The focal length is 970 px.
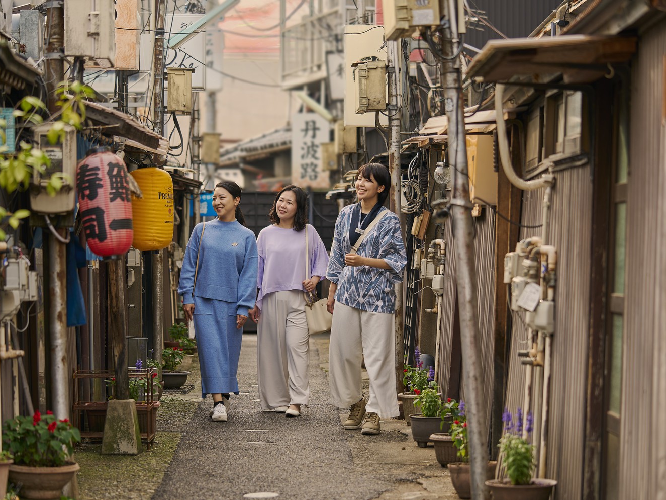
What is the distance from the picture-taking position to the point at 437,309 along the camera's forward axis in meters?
11.4

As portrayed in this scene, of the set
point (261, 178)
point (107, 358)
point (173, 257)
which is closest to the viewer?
point (107, 358)

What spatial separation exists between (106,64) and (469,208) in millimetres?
3732

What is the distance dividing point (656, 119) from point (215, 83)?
2737 cm

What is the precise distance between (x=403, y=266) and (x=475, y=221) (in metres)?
1.04

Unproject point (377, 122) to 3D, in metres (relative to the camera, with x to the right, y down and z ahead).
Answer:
(0.63, -1.81, 13.86)

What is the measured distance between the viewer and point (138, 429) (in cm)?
915

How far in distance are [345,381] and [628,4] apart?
622 cm

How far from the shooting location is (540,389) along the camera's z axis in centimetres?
701

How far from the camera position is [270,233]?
1189cm

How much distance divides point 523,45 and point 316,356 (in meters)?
14.6

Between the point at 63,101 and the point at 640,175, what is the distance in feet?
14.5

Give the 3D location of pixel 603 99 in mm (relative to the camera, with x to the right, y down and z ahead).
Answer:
(1621, -901, 5858)

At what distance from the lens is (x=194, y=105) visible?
2360cm

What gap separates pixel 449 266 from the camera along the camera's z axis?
10.8 meters

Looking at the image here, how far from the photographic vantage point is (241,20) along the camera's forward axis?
36.2m

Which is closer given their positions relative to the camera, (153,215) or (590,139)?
(590,139)

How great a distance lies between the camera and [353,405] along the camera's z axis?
10631 millimetres

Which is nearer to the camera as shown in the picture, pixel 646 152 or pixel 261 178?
pixel 646 152

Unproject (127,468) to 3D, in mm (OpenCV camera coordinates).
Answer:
(-1786, 1893, 8430)

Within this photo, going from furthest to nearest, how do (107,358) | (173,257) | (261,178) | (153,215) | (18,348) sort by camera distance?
(261,178) → (173,257) → (107,358) → (153,215) → (18,348)

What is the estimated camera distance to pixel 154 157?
37.4 feet

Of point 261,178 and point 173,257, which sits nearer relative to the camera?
point 173,257
